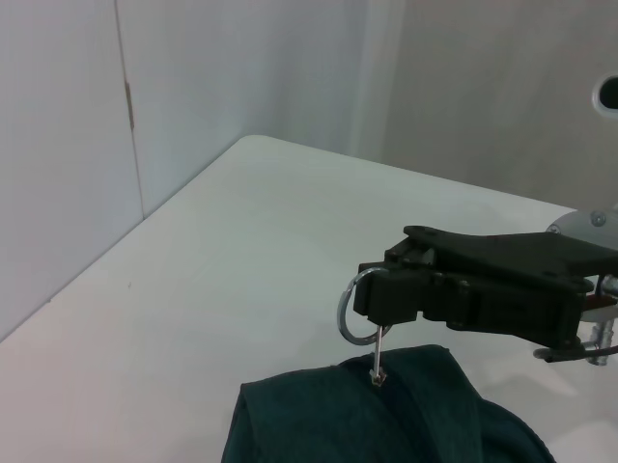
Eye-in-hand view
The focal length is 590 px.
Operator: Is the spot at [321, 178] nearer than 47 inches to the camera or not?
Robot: Yes
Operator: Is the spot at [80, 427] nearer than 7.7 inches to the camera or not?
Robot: No
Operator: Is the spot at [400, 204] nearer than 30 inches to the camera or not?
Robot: Yes
